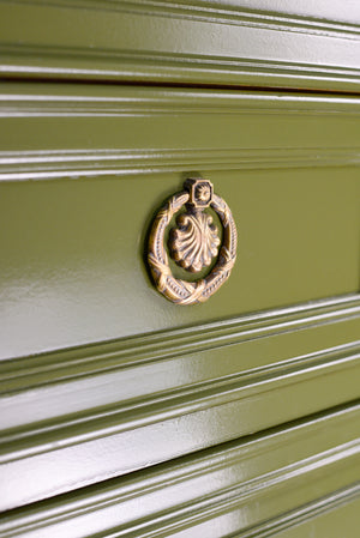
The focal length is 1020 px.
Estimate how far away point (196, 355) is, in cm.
57.0
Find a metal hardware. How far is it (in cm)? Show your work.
Pixel: (192, 243)
Edge pixels: (183, 303), (202, 179)
Size in pixels = sqrt((202 - 183)^2 + (303 - 179)^2) = 125 px
Real size: about 6.9 cm
Depth = focal length * real size / size in pixels = 1020 * 6.9 / 125 = 56.3 cm
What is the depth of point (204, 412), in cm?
57.7
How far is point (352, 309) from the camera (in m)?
0.66
